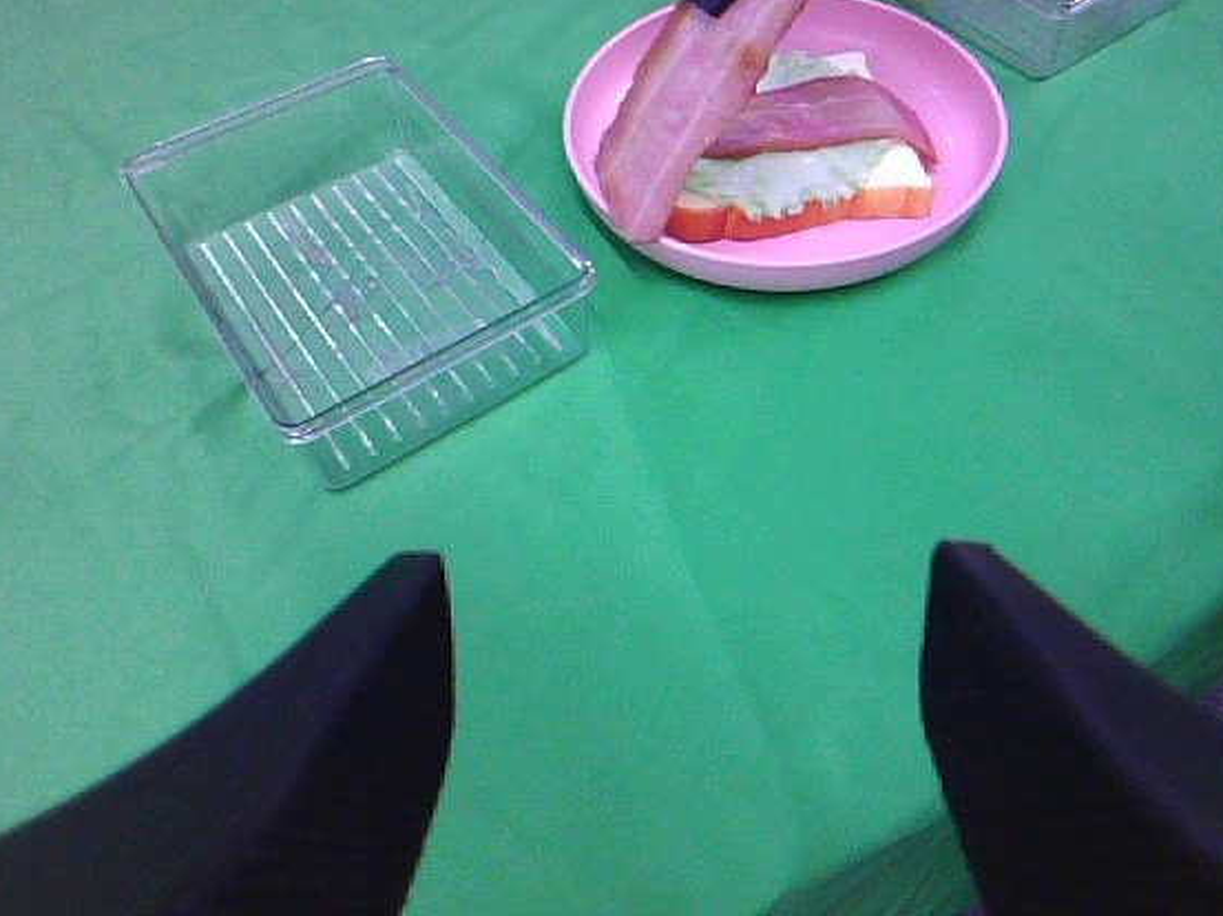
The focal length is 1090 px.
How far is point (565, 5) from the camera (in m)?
0.646
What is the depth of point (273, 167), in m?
0.528
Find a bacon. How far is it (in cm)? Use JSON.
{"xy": [702, 65], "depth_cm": 43.1}
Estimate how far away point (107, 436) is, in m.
0.449
